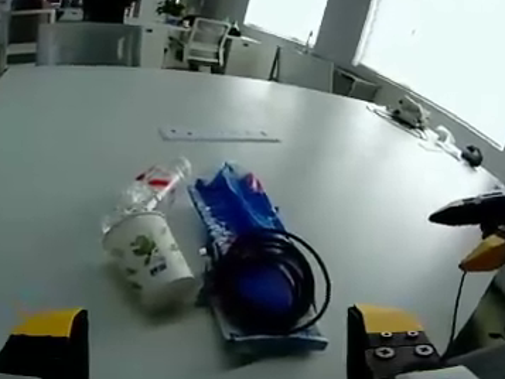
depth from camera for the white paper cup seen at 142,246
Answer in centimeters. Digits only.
26.3
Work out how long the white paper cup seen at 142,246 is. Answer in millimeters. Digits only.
98
